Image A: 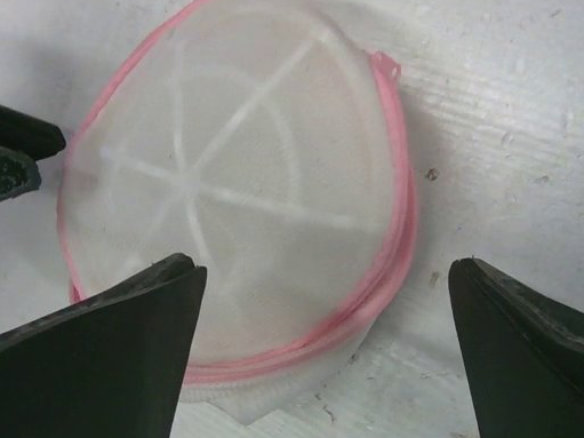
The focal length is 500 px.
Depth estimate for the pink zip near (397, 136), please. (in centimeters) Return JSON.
{"answer_cm": 17.1}
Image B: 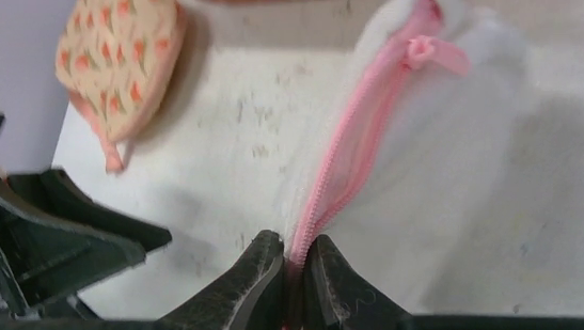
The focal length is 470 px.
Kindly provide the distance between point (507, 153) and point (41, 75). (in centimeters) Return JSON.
{"answer_cm": 70.9}
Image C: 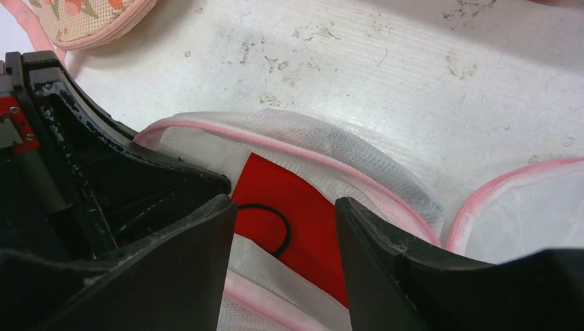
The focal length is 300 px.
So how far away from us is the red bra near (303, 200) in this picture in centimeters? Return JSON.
{"answer_cm": 20.4}
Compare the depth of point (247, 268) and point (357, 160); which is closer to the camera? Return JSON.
{"answer": "point (357, 160)"}
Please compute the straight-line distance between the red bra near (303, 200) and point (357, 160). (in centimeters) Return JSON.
{"answer_cm": 5.6}
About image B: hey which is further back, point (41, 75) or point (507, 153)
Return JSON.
{"answer": "point (41, 75)"}
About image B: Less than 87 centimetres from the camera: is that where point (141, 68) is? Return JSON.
{"answer": true}
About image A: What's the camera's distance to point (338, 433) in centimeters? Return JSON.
{"answer_cm": 22.3}
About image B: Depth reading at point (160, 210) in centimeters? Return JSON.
{"answer_cm": 48.6}
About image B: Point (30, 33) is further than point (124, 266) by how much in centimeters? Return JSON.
{"answer_cm": 39.8}
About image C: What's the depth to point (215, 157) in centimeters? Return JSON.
{"answer_cm": 18.6}
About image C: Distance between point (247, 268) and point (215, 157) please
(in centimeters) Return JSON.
{"answer_cm": 8.0}
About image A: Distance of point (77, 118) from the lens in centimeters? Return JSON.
{"answer_cm": 29.6}
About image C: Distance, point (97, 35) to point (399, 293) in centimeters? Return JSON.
{"answer_cm": 32.1}
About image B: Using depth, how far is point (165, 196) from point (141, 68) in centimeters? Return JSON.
{"answer_cm": 13.2}
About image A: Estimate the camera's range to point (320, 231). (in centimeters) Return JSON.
{"answer_cm": 17.3}
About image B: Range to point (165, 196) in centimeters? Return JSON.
{"answer_cm": 48.5}
